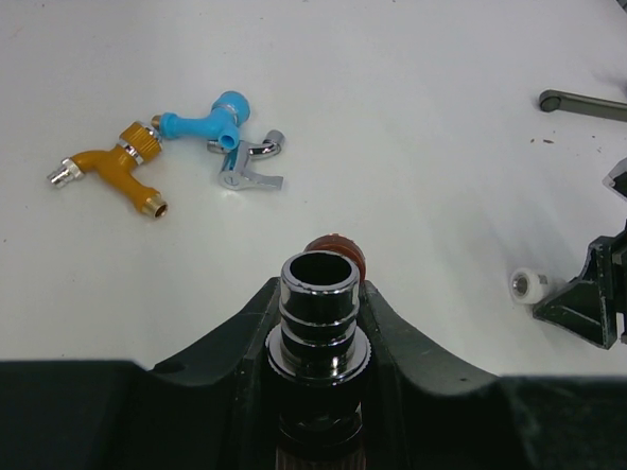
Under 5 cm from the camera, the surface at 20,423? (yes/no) Yes
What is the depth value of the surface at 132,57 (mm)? 507 mm or so.
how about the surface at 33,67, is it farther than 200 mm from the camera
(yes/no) Yes
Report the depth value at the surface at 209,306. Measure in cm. The surface at 209,306 sits about 38.7 cm away.
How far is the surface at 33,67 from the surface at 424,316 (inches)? Just about 20.4 in.
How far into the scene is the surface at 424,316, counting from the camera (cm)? 41.6 cm from the camera.
